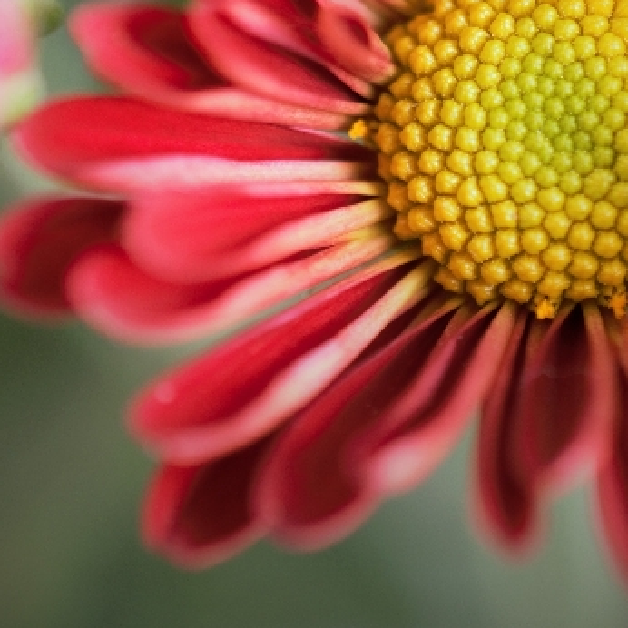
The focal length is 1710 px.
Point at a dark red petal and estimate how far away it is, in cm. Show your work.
Location: (173, 146)
Endpoints: (13, 135), (358, 160)
Size in pixels = sqrt((358 - 13)^2 + (160 - 135)^2) = 346 px
Actual size ≈ 1.5 cm
Depth = focal length * actual size / size in pixels = 1710 * 1.5 / 346 = 7.4 cm
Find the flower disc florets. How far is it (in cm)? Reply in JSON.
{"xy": [558, 126], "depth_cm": 8.0}
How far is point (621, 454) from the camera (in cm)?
6.9
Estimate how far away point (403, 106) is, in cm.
8.1
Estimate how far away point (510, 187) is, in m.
0.079
